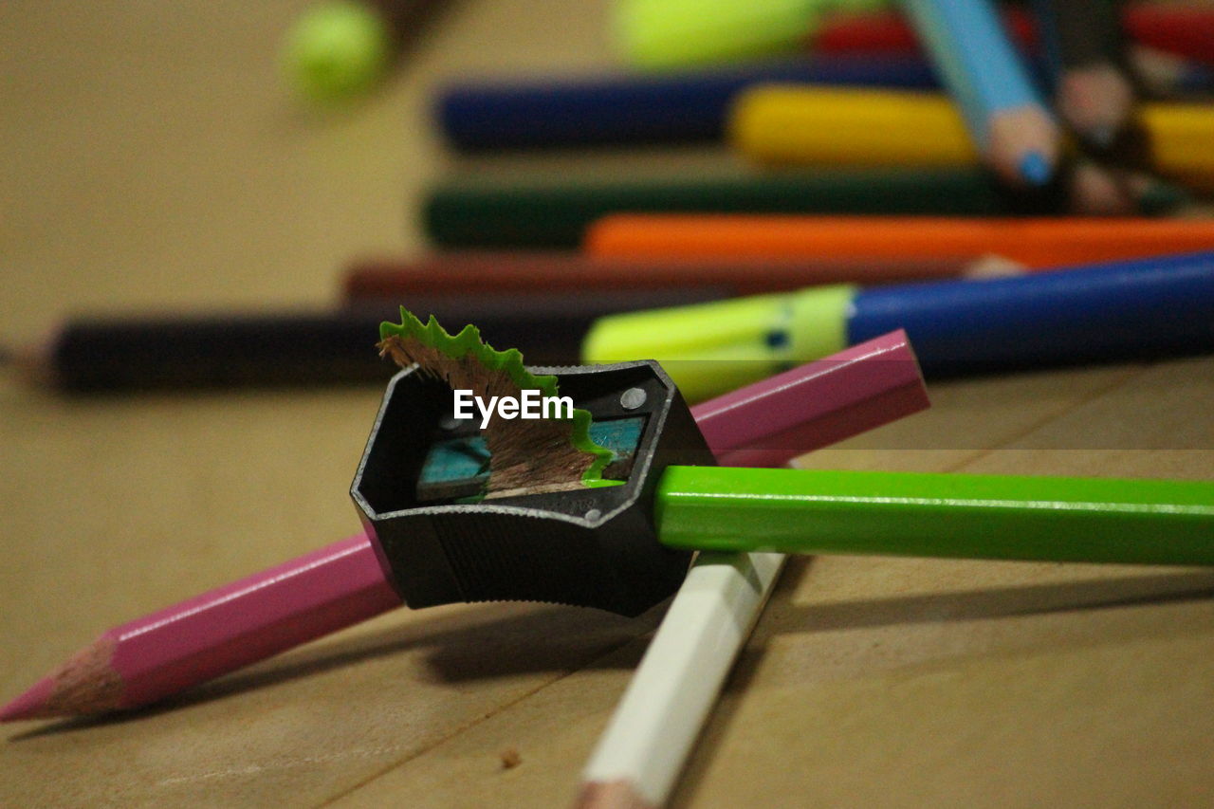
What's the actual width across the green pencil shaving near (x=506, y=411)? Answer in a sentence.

To fit around the green pencil shaving near (x=506, y=411), the fingers should spread 0.9 centimeters.

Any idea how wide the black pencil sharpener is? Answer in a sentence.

To grasp the black pencil sharpener, the gripper must open about 1.9 centimeters.

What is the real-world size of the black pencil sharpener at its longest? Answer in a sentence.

Tip to tip, the black pencil sharpener measures about 3.0 centimeters.

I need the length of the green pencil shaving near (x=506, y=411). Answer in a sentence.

From one end to the other, the green pencil shaving near (x=506, y=411) is roughly 2.2 centimeters.

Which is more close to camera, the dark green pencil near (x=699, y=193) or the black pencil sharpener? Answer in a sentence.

Of the dark green pencil near (x=699, y=193) and the black pencil sharpener, the shallower in depth is the black pencil sharpener.

